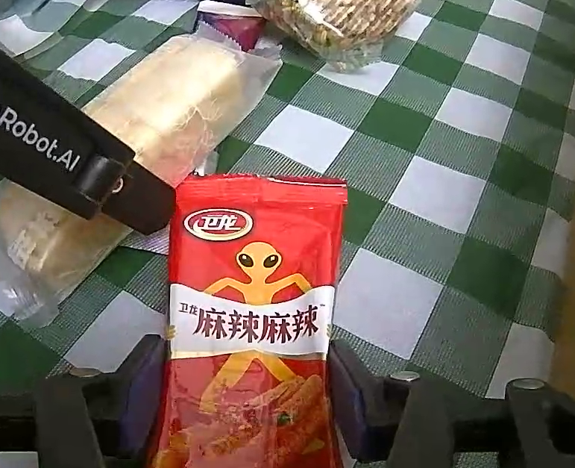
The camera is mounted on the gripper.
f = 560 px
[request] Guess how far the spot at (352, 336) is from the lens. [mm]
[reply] ~181 millimeters.
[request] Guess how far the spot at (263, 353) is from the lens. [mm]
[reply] ~147 millimeters.
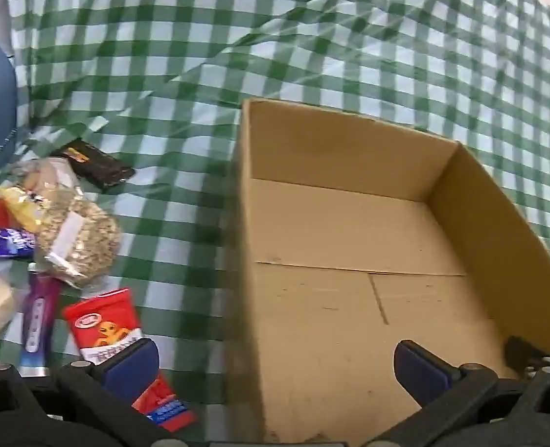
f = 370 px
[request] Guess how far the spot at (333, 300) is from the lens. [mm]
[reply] ~322 millimeters.
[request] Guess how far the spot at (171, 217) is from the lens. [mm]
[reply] ~398 millimeters.
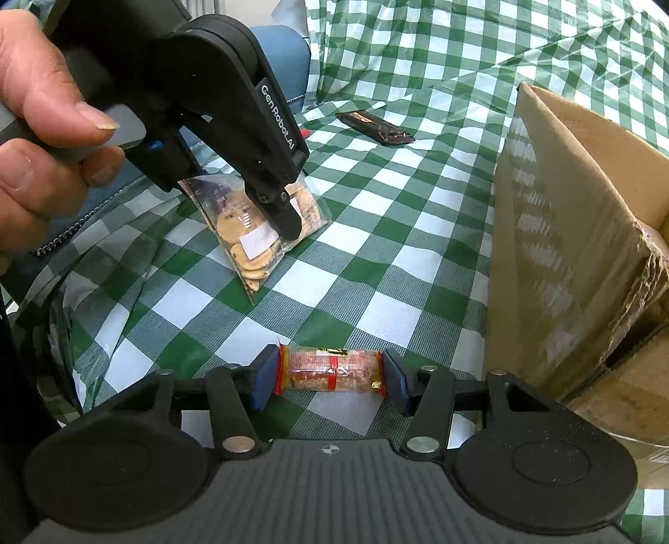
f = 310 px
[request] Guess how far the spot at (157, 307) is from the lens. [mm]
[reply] ~185 millimeters.
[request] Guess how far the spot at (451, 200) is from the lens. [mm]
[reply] ~294 millimeters.
